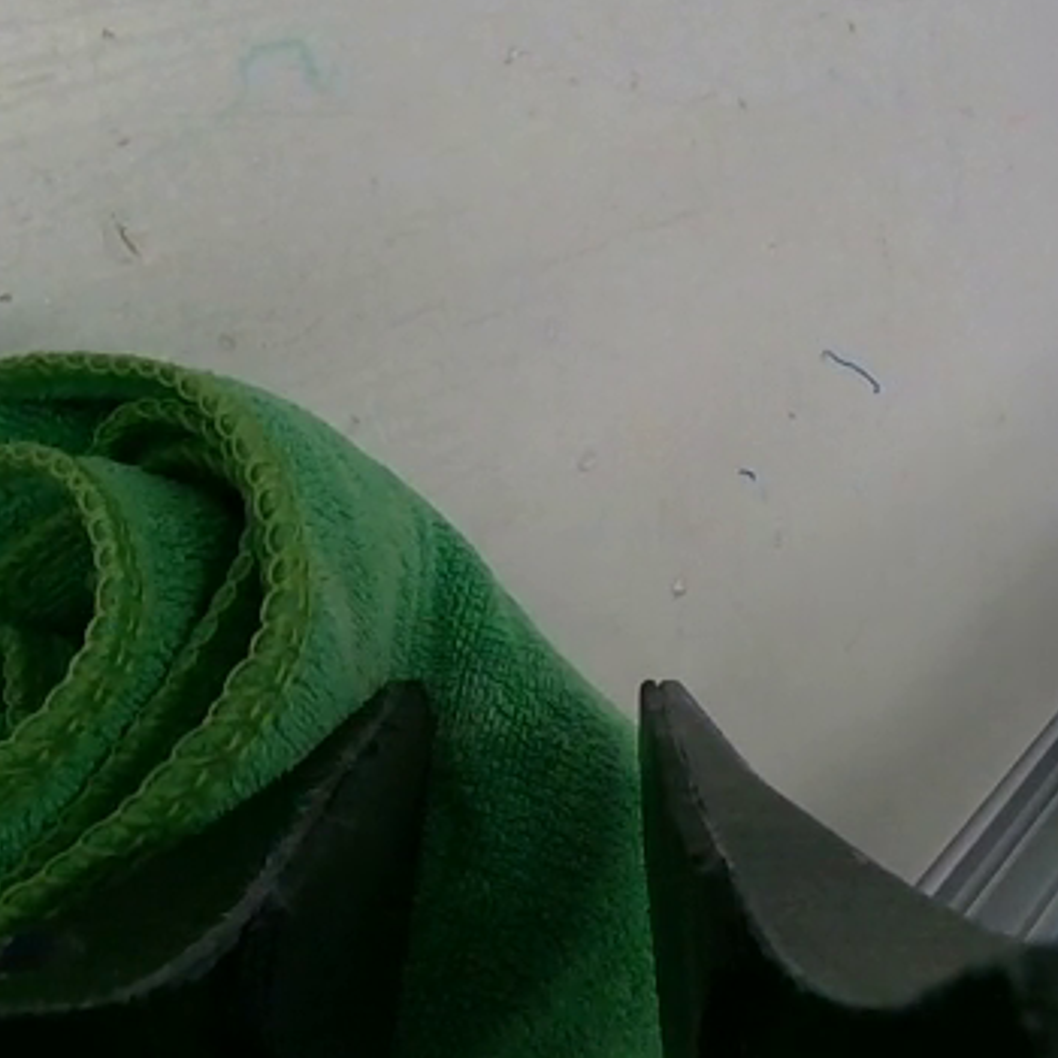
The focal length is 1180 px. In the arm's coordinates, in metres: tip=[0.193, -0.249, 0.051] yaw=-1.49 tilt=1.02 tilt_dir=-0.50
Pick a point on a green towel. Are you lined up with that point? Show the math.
Green towel: at (164, 578)
Going straight down, the gripper lands at: (524, 698)
Offset right in the picture ≈ -0.045 m
Offset up in the picture ≈ 0.018 m
Picture right, in the arm's axes = (cos(yaw), sin(yaw)) = (cos(-1.49), sin(-1.49)) = (0.081, -0.997)
Picture up, in the arm's axes = (-sin(yaw), cos(yaw)) = (0.997, 0.081)
Move = offset right × picture right + offset up × picture up = -0.045 × (0.081, -0.997) + 0.018 × (0.997, 0.081) = (0.014, 0.046) m
Goal = tip + move = (0.193, -0.249) + (0.014, 0.046) = (0.207, -0.203) m
Length of the move = √(0.014² + 0.046²) = 0.048 m
Lined up (within 0.02 m)? 0.048 ≥ 0.02, so no
